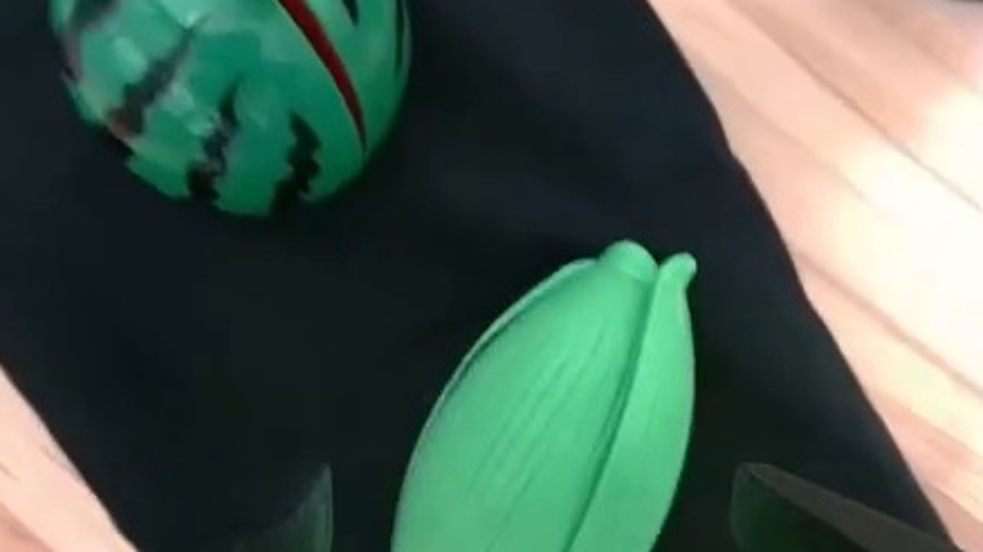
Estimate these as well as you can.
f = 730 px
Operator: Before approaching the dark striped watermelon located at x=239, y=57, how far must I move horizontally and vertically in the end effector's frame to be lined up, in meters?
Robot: You'd move 0.052 m to the left and 0.062 m up.
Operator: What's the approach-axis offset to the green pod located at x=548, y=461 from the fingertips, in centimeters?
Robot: Around 1.9 cm forward.
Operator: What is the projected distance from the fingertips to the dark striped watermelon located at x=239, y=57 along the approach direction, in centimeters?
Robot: 4.2 cm from the fingertips.
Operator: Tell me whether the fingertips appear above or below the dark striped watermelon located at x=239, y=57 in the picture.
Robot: The fingertips appear below the dark striped watermelon located at x=239, y=57 in the picture.
